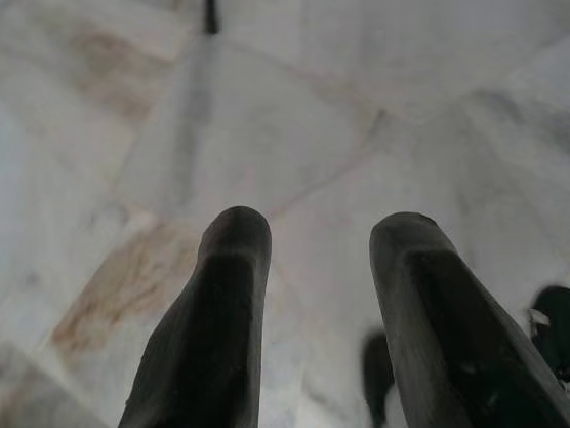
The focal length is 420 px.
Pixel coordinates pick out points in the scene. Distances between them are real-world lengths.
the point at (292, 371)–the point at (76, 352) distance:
0.341 m
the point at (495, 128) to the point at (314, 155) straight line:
0.281 m
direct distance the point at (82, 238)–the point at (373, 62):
0.539 m
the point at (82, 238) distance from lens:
0.666 m
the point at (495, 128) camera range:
0.630 m
